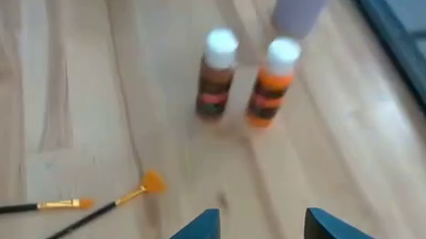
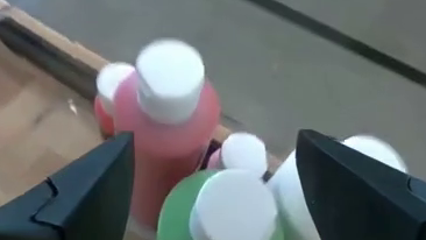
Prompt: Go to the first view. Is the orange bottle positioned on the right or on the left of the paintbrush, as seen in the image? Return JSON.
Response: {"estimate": "right"}

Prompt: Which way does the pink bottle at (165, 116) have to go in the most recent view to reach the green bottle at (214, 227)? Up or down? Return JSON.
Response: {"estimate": "down"}

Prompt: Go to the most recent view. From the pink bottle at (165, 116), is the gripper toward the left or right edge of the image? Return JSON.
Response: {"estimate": "right"}

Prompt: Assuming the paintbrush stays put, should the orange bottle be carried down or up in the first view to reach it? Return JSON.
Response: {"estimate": "down"}

